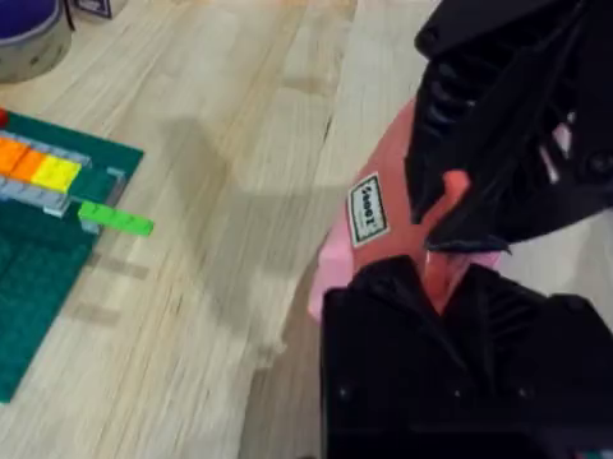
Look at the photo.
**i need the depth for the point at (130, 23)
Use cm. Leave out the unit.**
36.8

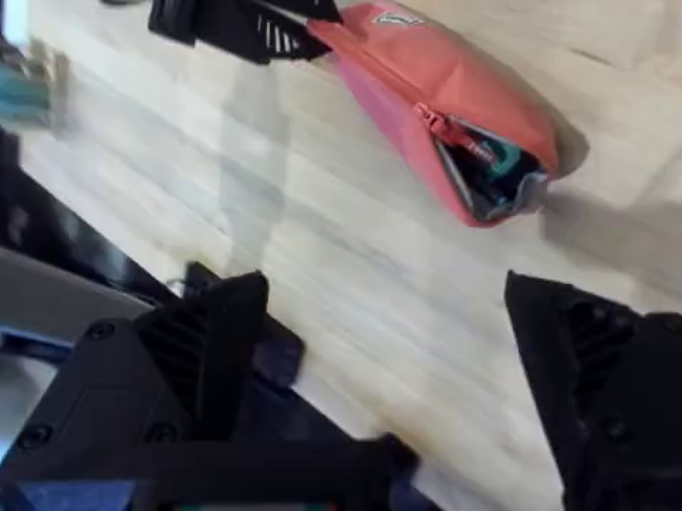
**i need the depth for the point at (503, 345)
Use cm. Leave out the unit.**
45.2

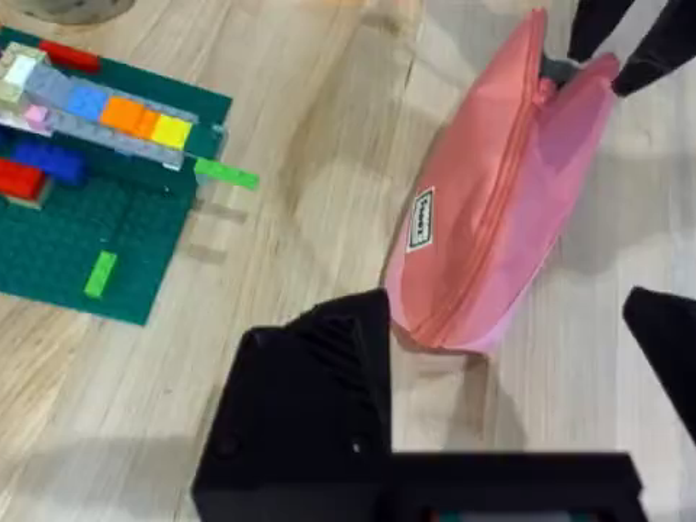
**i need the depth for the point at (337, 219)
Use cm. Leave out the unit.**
34.2

